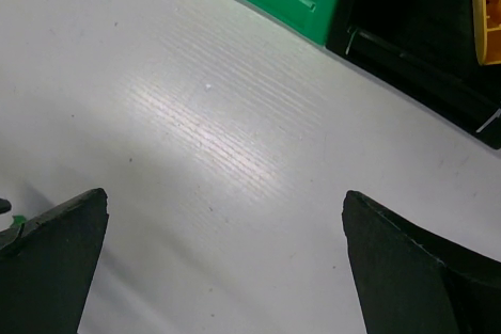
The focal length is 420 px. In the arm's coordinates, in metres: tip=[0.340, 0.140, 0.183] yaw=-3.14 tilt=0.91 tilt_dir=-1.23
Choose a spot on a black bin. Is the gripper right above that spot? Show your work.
Black bin: at (422, 77)
Where the gripper would land: (327, 164)
Offset right in the picture ~ 0.063 m
Offset up in the picture ~ 0.056 m
Picture right, in the arm's axes = (cos(yaw), sin(yaw)) = (cos(-3.14), sin(-3.14)) = (-1.000, -0.002)
Picture up, in the arm's axes = (-sin(yaw), cos(yaw)) = (0.002, -1.000)
Move = offset right * picture right + offset up * picture up = 0.063 * (-1.000, -0.002) + 0.056 * (0.002, -1.000) = (-0.063, -0.056) m
Goal = tip + move = (0.340, 0.140) + (-0.063, -0.056) = (0.277, 0.084) m
Length of the move = sqrt((-0.063)**2 + (-0.056)**2) = 0.084 m
Lined up (within 0.02 m)? 0.084 >= 0.02, so no
